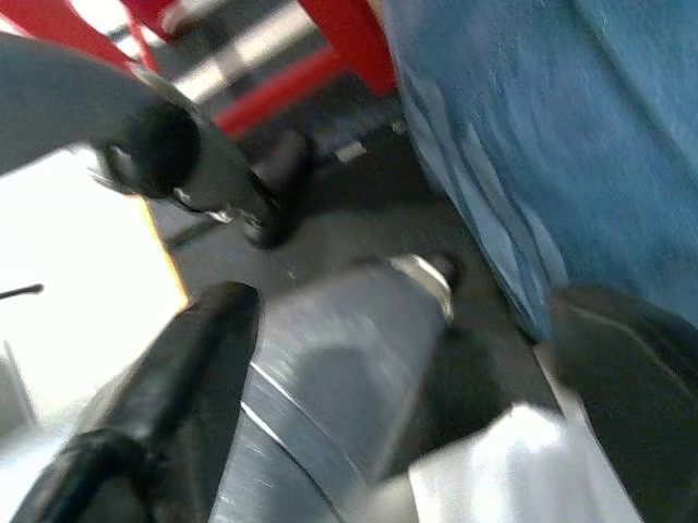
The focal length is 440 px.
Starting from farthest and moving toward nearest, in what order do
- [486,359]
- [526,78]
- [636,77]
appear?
[486,359] → [526,78] → [636,77]

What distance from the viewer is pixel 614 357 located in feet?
0.25

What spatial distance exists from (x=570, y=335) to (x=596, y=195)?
0.11 metres

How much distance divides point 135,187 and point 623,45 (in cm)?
36.8

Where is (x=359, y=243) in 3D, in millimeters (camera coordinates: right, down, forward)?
(15, -20, 687)

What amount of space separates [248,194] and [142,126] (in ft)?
0.86

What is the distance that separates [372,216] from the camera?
0.68m

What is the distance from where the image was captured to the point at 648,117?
0.13 meters

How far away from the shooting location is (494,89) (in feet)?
0.69

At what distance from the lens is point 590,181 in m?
0.18

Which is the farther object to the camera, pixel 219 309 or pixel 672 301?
pixel 672 301

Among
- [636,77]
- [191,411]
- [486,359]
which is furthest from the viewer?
[486,359]

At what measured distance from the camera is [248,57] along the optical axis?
29.55 inches

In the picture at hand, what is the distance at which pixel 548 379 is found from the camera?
1.945ft

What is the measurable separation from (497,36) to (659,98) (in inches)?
3.21

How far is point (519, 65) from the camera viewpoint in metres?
0.18

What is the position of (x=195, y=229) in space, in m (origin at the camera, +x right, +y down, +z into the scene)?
(-0.268, -0.048, 0.771)

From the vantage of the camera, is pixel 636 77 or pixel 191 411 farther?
pixel 636 77

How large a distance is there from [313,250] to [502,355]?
1.058ft

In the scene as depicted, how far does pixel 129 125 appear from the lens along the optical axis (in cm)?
33.8

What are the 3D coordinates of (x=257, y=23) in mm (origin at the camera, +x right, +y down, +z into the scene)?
(-154, -394, 743)

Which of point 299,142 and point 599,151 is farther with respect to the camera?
point 299,142

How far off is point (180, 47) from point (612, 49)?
2.713 ft
